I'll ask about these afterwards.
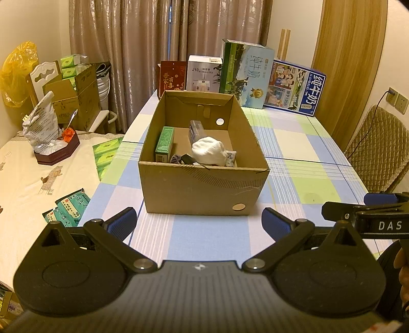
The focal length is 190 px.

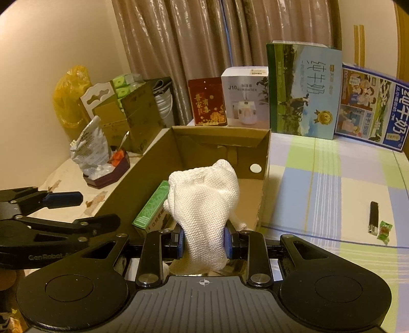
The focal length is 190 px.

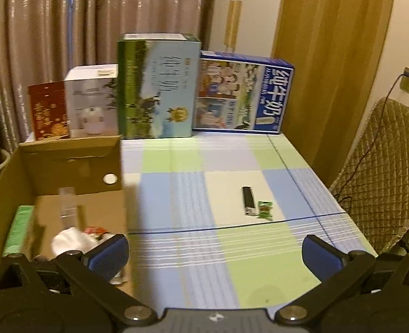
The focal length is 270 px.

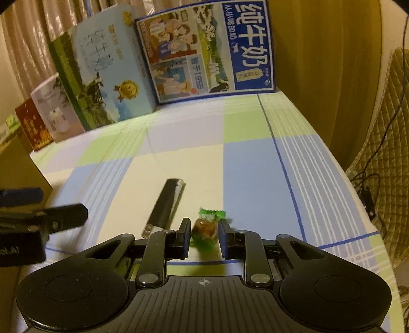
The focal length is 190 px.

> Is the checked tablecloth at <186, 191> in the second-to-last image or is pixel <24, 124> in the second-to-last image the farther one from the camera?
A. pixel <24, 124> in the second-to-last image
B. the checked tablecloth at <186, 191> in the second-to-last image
A. pixel <24, 124> in the second-to-last image
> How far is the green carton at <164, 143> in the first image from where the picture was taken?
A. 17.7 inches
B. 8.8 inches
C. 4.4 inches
A. 17.7 inches
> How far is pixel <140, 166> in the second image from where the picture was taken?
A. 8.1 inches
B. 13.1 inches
B. 13.1 inches
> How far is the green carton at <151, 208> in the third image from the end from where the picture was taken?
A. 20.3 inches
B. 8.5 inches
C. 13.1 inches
C. 13.1 inches
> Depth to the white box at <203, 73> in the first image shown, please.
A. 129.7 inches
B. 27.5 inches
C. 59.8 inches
B. 27.5 inches
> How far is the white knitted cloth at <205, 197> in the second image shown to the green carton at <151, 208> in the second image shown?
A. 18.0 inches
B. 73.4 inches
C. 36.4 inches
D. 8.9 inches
D. 8.9 inches
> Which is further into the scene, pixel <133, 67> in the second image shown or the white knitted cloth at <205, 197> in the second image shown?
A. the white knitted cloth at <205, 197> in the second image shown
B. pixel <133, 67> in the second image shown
B. pixel <133, 67> in the second image shown
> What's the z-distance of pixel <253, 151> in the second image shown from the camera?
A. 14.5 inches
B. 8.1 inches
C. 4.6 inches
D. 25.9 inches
A. 14.5 inches
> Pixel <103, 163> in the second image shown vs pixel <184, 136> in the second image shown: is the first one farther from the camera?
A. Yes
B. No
A. Yes
